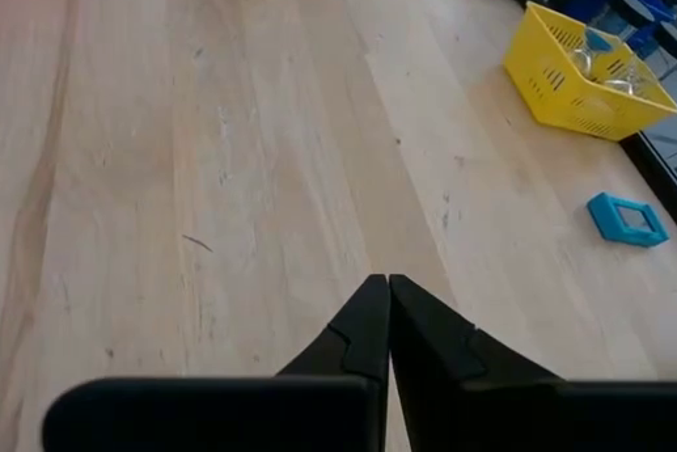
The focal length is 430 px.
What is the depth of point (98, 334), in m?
0.150
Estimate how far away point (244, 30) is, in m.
0.282
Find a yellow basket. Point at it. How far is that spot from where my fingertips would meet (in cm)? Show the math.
Where the fingertips would meet: at (387, 289), depth ≈ 10.9 cm
Yellow basket: at (571, 102), depth ≈ 36.3 cm
Ahead = object depth - fingertip depth = 36.3 - 10.9 = 25.4 cm
Right of the fingertips ≈ 18.2 cm
Down from the fingertips ≈ -11.6 cm
Distance = √(ahead² + right² + down²) = √(25.4² + 18.2² + (-11.6)²) = 33.3 cm
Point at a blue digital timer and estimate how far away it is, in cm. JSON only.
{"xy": [626, 220], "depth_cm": 33.8}
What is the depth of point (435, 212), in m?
0.262
